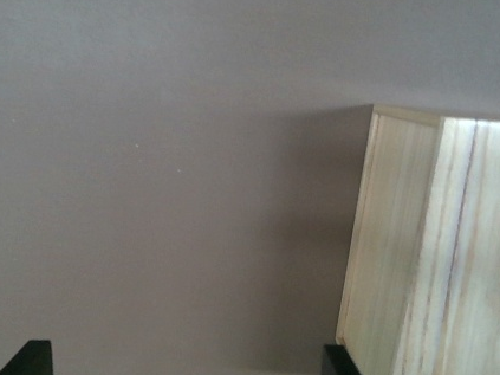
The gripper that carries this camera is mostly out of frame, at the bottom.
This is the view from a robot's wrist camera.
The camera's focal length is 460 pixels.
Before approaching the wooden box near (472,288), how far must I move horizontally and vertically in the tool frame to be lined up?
25.2 centimeters right, then 4.7 centimeters down
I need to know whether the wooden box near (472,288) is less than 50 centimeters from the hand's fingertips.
Yes
